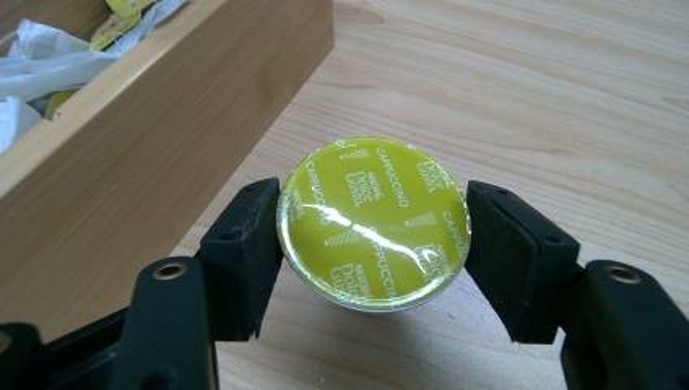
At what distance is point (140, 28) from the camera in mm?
140

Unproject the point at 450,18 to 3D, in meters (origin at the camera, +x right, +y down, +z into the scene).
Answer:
(0.074, -0.121, 0.242)

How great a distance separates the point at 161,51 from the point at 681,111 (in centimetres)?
25.8

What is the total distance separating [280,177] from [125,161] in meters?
0.073

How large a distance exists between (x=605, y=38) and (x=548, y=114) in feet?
0.280

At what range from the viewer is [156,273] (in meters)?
0.063

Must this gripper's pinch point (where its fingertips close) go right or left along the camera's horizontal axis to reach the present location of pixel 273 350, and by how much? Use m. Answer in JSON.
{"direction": "left", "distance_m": 0.036}

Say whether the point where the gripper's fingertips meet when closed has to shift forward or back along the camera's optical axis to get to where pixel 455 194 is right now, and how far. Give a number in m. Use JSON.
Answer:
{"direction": "back", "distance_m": 0.024}

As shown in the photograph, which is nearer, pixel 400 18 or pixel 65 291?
pixel 65 291

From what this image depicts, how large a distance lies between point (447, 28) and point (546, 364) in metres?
0.204

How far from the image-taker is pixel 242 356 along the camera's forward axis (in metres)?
0.136

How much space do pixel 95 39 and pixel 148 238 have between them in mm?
93

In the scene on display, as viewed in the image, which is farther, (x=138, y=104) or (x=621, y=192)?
(x=621, y=192)

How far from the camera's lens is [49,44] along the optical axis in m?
0.141

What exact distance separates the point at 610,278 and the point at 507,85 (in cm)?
17.2

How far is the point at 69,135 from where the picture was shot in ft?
0.323

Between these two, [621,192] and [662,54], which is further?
[662,54]

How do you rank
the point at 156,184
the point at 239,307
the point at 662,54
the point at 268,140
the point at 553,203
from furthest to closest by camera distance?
the point at 662,54 → the point at 268,140 → the point at 553,203 → the point at 156,184 → the point at 239,307

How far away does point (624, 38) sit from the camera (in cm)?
22.6

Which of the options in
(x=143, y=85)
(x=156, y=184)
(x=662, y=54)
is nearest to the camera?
(x=143, y=85)

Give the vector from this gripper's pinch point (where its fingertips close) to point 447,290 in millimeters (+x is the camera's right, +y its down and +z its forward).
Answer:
(35, 33, 35)

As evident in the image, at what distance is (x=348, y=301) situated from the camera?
0.244 feet

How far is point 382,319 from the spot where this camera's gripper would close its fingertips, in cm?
5.4

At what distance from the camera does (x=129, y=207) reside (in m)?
0.127

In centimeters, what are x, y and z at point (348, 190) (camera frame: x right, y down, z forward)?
(0.1, -0.1, 8.6)

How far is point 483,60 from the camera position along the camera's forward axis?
8.61 inches

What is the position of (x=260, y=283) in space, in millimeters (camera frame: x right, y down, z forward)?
(-18, 19, 76)
